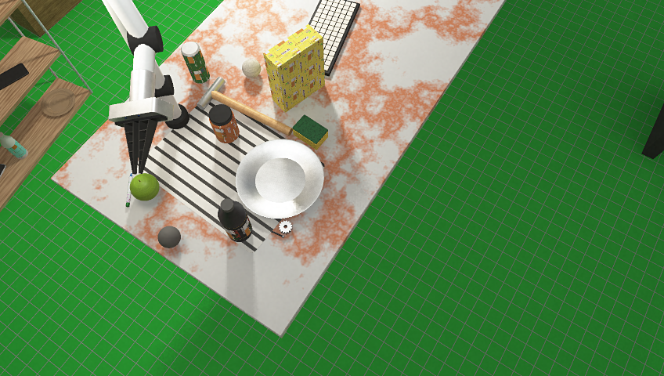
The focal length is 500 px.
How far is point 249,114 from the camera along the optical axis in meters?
1.449

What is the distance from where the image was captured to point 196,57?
141.7cm

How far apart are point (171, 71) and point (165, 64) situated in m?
0.036

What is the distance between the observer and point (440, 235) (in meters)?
2.150

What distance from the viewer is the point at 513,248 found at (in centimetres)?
212.2

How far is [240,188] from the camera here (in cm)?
135.3

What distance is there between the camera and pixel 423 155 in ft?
7.593

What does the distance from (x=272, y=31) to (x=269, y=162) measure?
0.475 m

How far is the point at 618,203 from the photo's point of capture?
220.4cm

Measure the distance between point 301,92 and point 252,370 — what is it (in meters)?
1.111

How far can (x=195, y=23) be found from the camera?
266.1 centimetres

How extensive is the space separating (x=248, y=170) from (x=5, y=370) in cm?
139.2

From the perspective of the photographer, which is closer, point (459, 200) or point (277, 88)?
point (277, 88)

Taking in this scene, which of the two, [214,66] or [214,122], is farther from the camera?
[214,66]

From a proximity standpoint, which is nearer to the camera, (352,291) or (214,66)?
(214,66)

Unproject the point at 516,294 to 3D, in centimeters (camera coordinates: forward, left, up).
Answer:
(204.0, -75.0, -43.5)

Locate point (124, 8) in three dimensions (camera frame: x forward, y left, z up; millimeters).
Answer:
(980, 406, 351)

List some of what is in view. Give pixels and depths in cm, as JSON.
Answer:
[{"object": "plate", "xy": [279, 178], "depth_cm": 137.8}, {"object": "ball", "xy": [169, 236], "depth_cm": 125.9}, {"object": "hammer", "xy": [239, 107], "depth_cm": 145.4}, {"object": "can", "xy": [195, 62], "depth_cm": 142.8}]
